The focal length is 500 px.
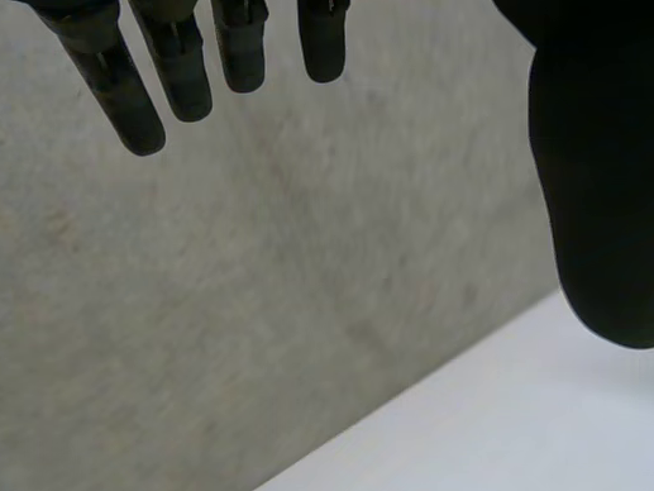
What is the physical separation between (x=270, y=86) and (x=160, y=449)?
1.625ft

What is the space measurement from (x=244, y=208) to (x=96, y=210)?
0.180m

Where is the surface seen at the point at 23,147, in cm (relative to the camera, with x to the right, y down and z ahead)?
(-35.8, -11.5, 59.2)

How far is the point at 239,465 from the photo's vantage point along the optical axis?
634 mm

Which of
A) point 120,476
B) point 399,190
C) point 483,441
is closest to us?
point 483,441

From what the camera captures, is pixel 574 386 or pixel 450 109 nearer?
pixel 574 386

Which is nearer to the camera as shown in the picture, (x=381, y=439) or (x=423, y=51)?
(x=381, y=439)

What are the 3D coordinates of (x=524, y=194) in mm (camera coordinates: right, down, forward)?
(321, -83, 802)

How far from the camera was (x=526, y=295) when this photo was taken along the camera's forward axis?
788 millimetres

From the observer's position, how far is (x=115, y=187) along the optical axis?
0.619 meters

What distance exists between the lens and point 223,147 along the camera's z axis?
2.177 feet

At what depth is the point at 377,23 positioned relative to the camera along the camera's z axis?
74.8 centimetres

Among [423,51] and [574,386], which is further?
[423,51]

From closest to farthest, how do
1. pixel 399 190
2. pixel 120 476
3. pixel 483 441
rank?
pixel 483 441, pixel 120 476, pixel 399 190

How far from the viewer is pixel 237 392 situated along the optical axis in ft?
2.107

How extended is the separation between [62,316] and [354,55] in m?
0.527

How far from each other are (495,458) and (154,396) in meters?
0.404

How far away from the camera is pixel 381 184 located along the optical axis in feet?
2.388

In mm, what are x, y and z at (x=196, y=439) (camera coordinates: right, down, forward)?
(-165, 246, 622)

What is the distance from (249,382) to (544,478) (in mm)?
378

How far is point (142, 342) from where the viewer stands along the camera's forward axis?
0.613m

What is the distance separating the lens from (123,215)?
61.9cm

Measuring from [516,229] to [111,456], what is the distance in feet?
2.169
